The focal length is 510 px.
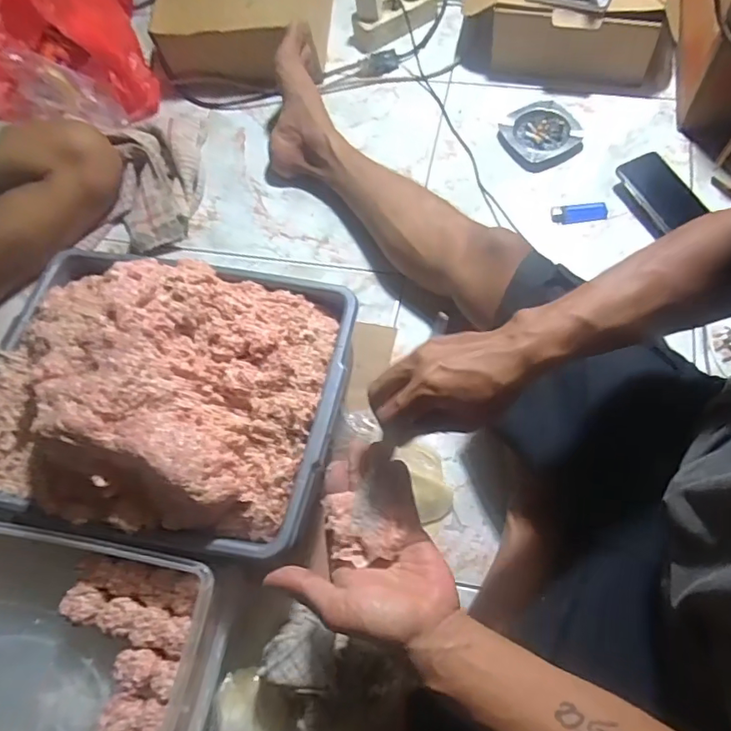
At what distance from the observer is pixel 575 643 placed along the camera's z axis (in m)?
0.420

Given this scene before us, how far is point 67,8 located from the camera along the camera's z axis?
916 millimetres

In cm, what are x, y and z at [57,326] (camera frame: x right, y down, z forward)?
(-32.5, -3.8, 60.7)

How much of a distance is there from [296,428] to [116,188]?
561 mm

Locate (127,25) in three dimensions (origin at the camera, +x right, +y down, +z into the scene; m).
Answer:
(-0.404, -0.590, 1.000)

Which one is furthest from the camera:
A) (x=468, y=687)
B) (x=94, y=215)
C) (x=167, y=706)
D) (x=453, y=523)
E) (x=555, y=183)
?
(x=94, y=215)

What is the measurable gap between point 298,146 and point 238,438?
0.495 meters

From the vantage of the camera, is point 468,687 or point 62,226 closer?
point 468,687

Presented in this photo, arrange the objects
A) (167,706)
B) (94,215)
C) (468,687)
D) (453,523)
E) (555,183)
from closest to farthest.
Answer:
1. (468,687)
2. (167,706)
3. (453,523)
4. (555,183)
5. (94,215)

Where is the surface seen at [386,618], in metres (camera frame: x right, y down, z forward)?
(0.017, 0.176, 0.343)

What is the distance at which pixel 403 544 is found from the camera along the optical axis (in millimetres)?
398

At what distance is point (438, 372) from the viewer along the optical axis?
14.56 inches

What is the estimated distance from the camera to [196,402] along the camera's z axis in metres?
0.526

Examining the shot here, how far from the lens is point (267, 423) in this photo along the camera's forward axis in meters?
0.536

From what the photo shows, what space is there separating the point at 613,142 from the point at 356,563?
2.488 ft

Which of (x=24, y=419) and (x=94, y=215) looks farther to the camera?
(x=94, y=215)

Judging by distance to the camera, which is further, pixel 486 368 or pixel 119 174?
pixel 119 174

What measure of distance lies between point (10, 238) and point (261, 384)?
495 millimetres

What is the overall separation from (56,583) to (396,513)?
0.388 metres

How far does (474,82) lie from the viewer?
2.934 ft

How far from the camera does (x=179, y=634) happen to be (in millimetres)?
492

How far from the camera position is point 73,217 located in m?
0.832

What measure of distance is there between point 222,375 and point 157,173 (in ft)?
1.471
